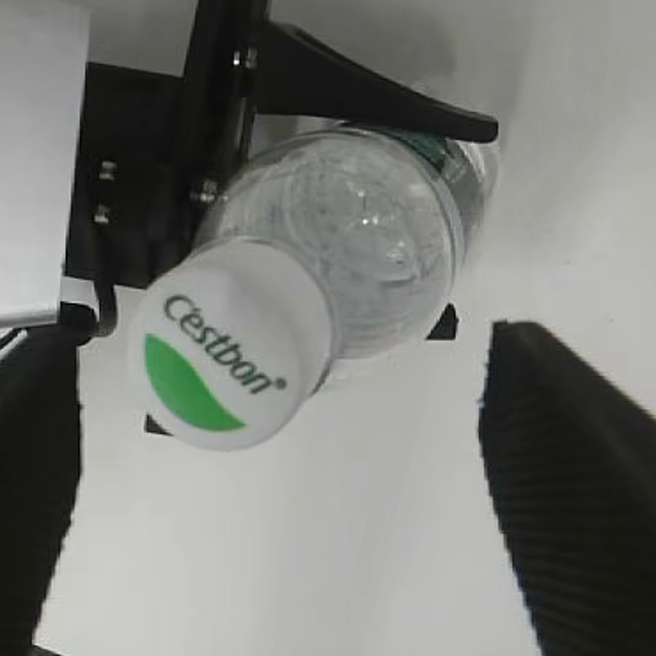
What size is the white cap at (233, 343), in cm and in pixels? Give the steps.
Physical size ~ 3.8 cm
Endpoints: (146, 404), (319, 286)
Apparent size = sqrt((319 - 146)**2 + (404 - 286)**2) = 209 px
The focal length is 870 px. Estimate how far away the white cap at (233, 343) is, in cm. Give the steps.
Depth = focal length * physical size / apparent size = 870 * 3.8 / 209 = 15.8 cm
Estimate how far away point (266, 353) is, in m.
0.15
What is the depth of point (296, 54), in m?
0.27
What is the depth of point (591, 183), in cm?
31.2
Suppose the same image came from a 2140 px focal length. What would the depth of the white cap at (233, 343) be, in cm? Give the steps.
Depth = focal length * physical size / apparent size = 2140 * 3.8 / 209 = 38.9 cm
